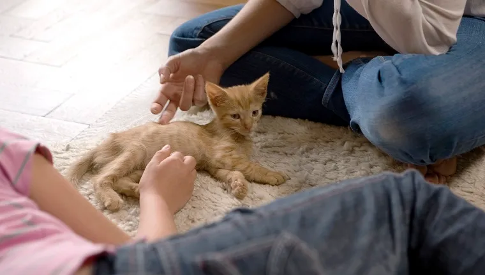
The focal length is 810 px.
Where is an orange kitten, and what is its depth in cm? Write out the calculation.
Location: (190, 140)
Endpoints: (69, 178), (259, 119)
Size in pixels = √((259 − 69)² + (178 − 119)²) = 199 px
Actual size ≈ 31.0 cm
Depth = focal length × actual size ÷ size in pixels = 810 × 31.0 ÷ 199 = 126.2 cm
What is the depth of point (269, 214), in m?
0.860
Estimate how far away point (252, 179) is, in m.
1.247
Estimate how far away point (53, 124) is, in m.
1.423
